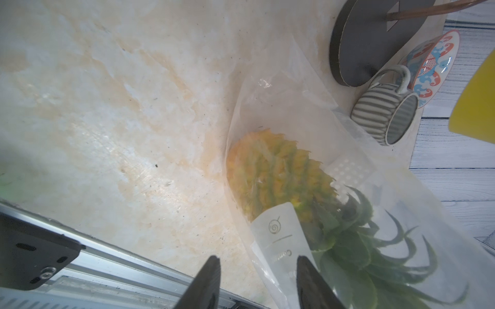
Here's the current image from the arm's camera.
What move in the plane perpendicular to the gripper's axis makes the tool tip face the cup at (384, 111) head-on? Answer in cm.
right 22.0 cm / up 2.9 cm
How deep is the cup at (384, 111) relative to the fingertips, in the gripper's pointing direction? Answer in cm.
23.1 cm
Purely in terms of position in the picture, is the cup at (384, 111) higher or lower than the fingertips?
higher
